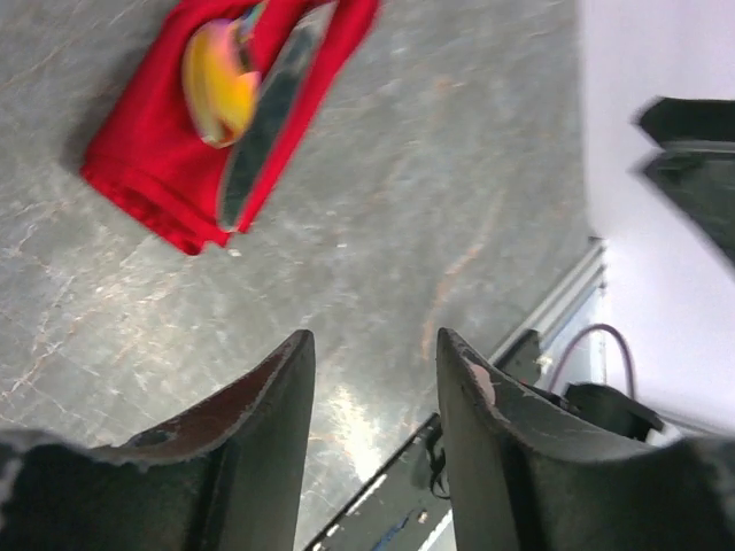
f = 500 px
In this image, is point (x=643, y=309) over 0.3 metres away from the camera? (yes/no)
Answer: Yes.
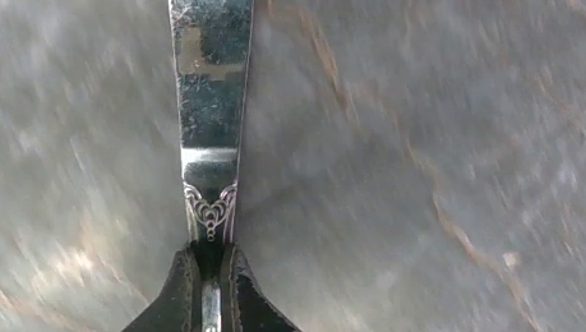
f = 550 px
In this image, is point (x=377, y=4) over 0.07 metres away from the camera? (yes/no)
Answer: Yes.
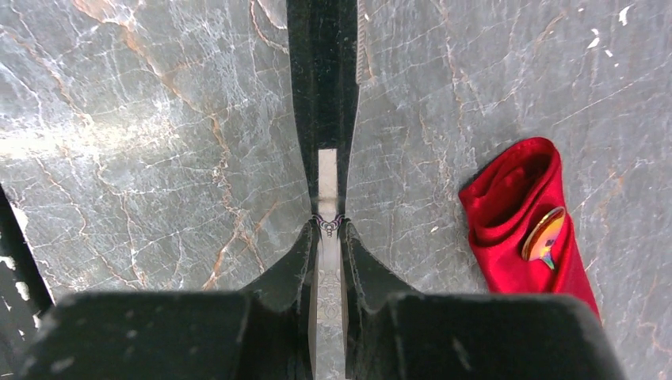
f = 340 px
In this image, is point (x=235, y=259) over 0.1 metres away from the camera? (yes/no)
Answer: Yes.
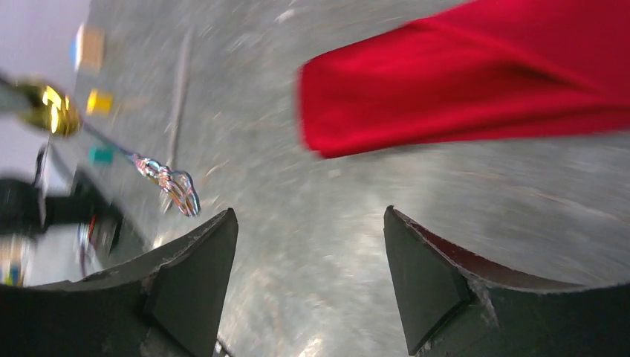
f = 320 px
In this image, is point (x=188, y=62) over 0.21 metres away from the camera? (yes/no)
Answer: Yes.
